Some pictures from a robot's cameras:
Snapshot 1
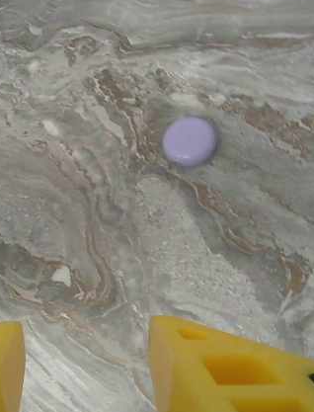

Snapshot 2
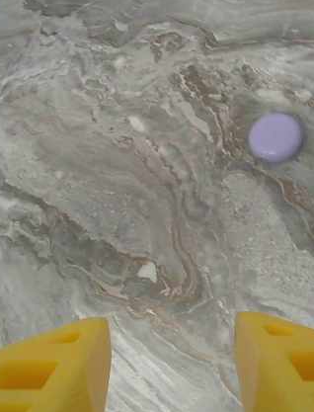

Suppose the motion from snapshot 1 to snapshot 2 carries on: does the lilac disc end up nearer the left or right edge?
Right
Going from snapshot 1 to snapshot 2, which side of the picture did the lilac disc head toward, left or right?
Right
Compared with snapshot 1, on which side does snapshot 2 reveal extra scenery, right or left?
Left
